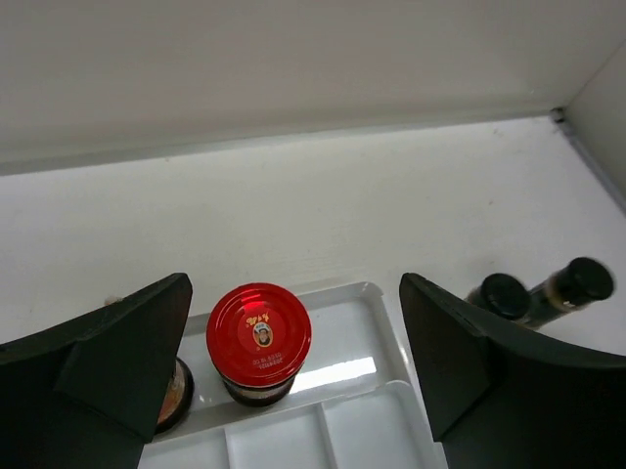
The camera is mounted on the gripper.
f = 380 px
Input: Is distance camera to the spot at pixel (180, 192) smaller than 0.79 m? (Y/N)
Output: Y
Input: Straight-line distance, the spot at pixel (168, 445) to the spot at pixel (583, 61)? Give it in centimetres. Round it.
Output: Best guess: 70 cm.
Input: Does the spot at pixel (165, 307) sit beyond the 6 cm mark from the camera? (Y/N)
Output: Y
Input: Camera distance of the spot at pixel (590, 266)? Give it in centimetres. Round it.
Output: It's roughly 33 cm from the lens.
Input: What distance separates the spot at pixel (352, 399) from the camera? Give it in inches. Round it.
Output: Roughly 14 in from the viewpoint.
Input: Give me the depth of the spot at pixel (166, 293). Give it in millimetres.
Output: 125 mm, roughly.
